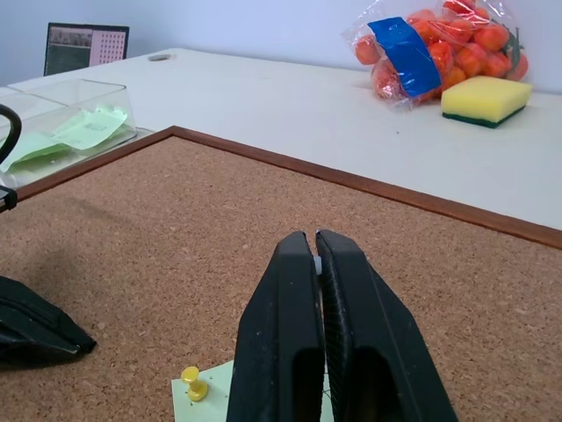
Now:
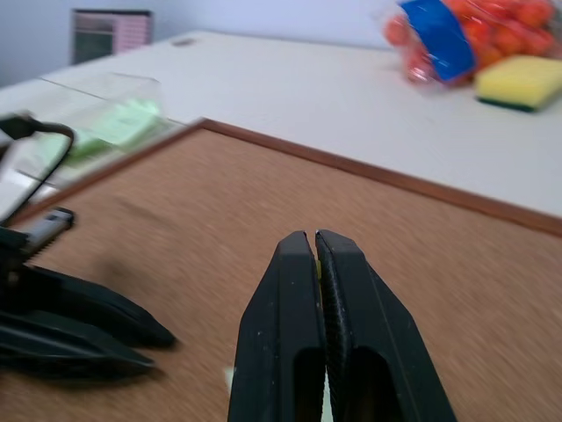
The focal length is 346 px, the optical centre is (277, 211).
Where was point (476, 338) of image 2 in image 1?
[440, 336]
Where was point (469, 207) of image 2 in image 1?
[434, 210]
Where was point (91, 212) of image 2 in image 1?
[46, 214]
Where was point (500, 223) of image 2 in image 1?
[464, 225]
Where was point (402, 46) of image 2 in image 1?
[371, 64]
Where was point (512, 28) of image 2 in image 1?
[472, 50]
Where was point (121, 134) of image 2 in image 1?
[86, 140]
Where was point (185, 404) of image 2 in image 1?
[128, 412]
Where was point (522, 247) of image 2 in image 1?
[485, 248]
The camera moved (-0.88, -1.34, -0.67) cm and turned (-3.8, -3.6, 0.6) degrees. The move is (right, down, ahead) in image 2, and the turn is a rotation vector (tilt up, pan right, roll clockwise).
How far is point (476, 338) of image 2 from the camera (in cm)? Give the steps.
Same point in image 1: (440, 336)
Lens distortion: small
Without the rotation = (440, 336) rotated by (3.8, 3.6, -0.6) degrees = (465, 312)
Shift in y = 312 − 338 = -26 px
Pixels from centre = 312 − 211 = 101 px
Depth = (focal length × move down − pixels from centre × move ahead) / shift = (346 × (-1.34) − 101 × (-0.67)) / (-26) = (-463.64 − (-67.67)) / (-26) = -395.97 / (-26) = 15.2 cm
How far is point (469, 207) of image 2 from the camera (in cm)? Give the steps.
Same point in image 1: (434, 210)
Lens distortion: small
Without the rotation = (434, 210) rotated by (3.8, 3.6, -0.6) degrees = (461, 185)
Shift in y = 185 − 207 = -22 px
Pixels from centre = 185 − 211 = -26 px
Depth = (focal length × move down − pixels from centre × move ahead) / shift = (346 × (-1.34) − (-26) × (-0.67)) / (-22) = (-463.64 − 17.42) / (-22) = -481.06 / (-22) = 21.9 cm
